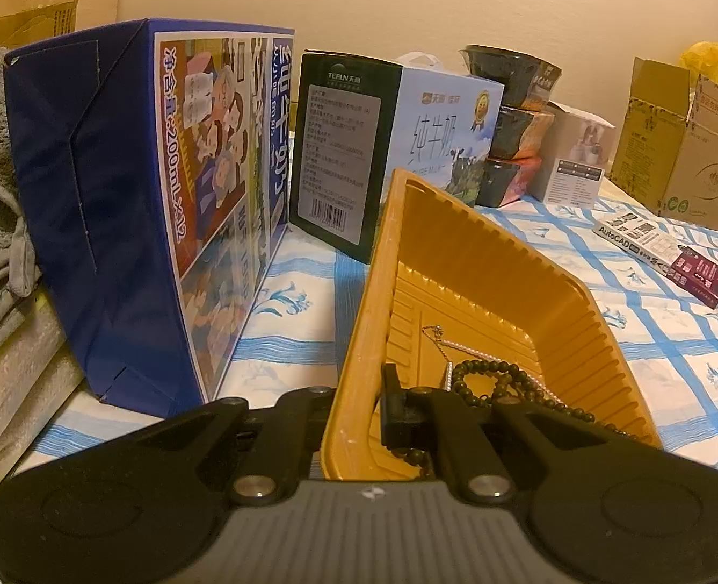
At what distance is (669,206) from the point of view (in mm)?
793

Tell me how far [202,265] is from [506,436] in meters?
0.178

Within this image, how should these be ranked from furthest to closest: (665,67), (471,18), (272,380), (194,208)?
1. (471,18)
2. (665,67)
3. (272,380)
4. (194,208)

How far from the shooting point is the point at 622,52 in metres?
0.995

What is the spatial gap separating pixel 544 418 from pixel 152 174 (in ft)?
0.517

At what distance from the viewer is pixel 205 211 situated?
0.655ft

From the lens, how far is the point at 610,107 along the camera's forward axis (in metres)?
1.121

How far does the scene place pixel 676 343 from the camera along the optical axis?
35.1 centimetres

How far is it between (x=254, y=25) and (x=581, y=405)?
1.135 ft

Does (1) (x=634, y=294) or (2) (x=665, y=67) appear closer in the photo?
(1) (x=634, y=294)

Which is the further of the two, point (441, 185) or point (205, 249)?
point (441, 185)

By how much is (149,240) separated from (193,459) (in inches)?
4.81

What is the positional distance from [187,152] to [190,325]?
87 millimetres

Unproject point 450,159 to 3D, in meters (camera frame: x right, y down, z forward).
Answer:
(0.110, -0.158, 0.453)

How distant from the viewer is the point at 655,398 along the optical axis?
281 millimetres

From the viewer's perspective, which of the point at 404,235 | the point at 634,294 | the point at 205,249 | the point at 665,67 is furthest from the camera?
the point at 665,67

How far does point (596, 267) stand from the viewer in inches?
19.12

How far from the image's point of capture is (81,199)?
0.476 feet

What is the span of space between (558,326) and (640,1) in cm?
144.3

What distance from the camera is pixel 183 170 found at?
16.3 cm

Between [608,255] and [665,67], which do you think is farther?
[665,67]

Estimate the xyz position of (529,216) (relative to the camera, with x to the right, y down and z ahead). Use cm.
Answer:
(27.7, -12.0, 60.1)

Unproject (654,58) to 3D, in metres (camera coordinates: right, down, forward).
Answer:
(1.097, -0.851, 0.985)
